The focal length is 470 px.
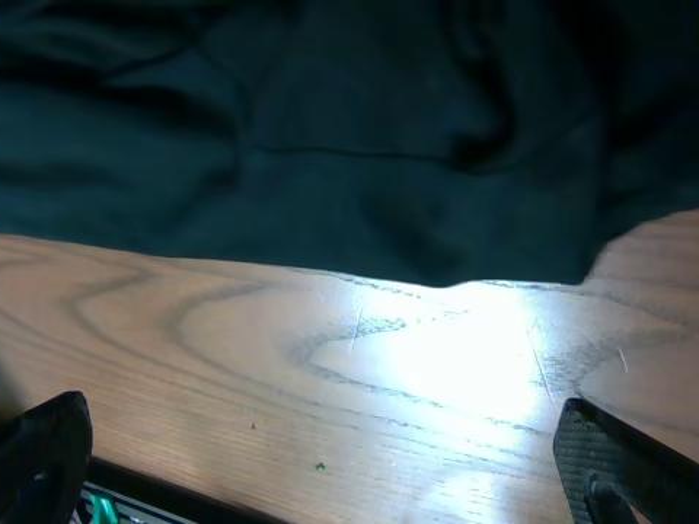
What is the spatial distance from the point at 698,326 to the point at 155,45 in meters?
0.257

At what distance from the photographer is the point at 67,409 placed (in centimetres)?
8.4

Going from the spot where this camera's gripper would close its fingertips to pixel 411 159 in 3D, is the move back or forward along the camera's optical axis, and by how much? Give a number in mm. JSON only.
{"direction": "forward", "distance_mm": 99}

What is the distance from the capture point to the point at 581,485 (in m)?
0.088

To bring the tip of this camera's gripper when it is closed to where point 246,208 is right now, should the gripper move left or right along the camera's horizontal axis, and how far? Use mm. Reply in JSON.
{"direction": "left", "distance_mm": 43}

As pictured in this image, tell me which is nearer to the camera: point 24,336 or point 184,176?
point 184,176

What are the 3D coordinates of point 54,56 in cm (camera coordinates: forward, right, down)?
(22.6, -14.7, -10.3)

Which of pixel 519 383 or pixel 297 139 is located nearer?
pixel 297 139

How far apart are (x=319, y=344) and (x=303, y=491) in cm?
12.7

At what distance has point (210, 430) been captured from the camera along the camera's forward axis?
337 millimetres

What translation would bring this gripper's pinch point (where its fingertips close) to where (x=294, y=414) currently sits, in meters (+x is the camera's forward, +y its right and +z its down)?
(0.201, -0.029, 0.061)

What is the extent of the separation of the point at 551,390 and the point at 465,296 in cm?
6.0

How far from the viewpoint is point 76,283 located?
12.81 inches

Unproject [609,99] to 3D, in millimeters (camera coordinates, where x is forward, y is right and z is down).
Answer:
(166, 89, -56)

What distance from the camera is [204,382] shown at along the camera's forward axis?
0.317 metres

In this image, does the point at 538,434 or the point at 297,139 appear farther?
the point at 538,434

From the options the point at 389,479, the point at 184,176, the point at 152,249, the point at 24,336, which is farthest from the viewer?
the point at 24,336

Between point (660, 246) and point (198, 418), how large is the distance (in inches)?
11.70

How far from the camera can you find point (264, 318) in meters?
0.273

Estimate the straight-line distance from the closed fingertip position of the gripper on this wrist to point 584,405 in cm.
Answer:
5.0

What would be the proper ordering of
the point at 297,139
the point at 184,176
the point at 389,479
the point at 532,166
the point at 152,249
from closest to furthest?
the point at 532,166 → the point at 297,139 → the point at 184,176 → the point at 152,249 → the point at 389,479

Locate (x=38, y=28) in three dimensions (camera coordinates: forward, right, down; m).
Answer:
(0.221, -0.152, -0.115)

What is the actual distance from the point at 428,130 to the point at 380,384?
0.142 metres

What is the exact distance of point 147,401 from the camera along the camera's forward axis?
351 mm

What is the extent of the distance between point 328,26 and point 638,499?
177 millimetres

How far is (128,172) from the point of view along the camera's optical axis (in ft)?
0.763

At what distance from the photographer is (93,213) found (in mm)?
259
